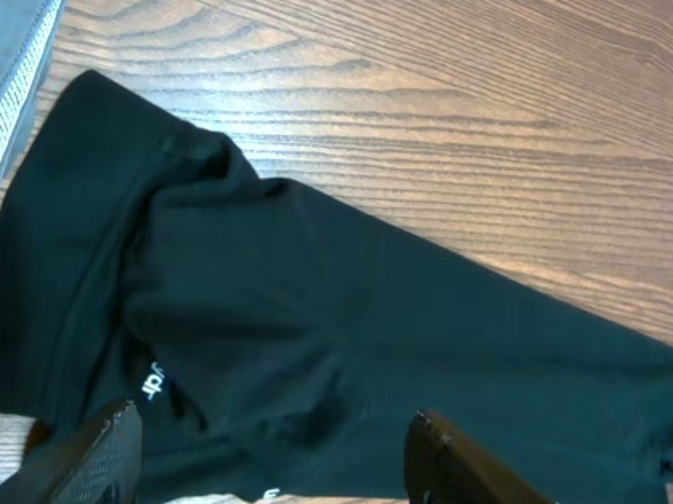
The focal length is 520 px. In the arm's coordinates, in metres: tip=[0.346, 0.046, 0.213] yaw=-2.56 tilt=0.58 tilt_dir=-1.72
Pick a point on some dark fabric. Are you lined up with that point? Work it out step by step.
Dark fabric: pixel (315, 323)
Going straight down, the gripper lands at: (120, 288)
Offset right in the image ≈ 0.123 m
Offset up in the image ≈ -0.027 m
Image right, in the arm's axes = (cos(yaw), sin(yaw)) = (cos(-2.56), sin(-2.56)) = (-0.836, -0.549)
Image up, in the arm's axes = (-sin(yaw), cos(yaw)) = (0.549, -0.836)
Move = offset right · image right + offset up · image up = 0.123 · (-0.836, -0.549) + (-0.027) · (0.549, -0.836) = (-0.118, -0.045) m
Goal = tip + move = (0.346, 0.046) + (-0.118, -0.045) = (0.228, 0.001) m
Distance to move = √((-0.118)² + (-0.045)²) = 0.126 m
Lined up (within 0.02 m)? 0.126 ≥ 0.02, so no
